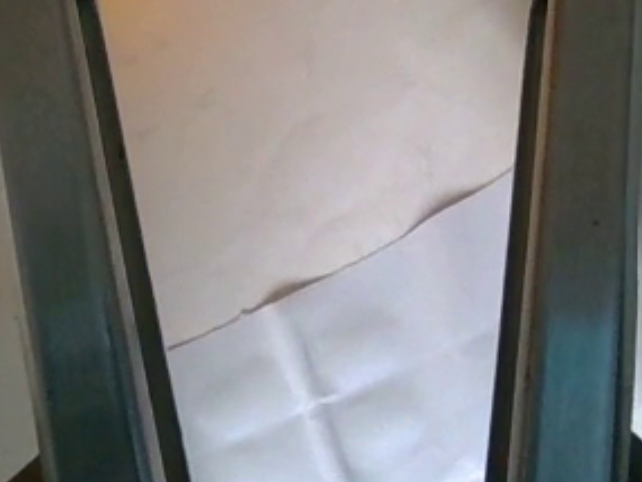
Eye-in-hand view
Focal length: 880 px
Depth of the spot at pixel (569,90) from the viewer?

Approximately 0.078 m.

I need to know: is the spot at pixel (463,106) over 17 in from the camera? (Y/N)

N

